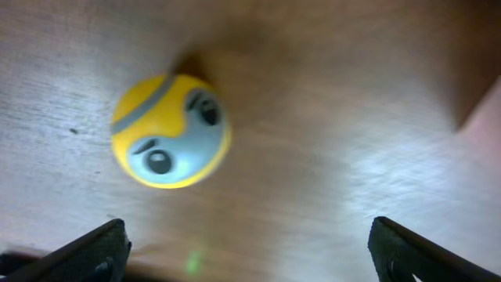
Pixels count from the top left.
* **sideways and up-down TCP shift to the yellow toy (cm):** 3.2 left and 3.3 up
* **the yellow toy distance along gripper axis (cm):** 2.3
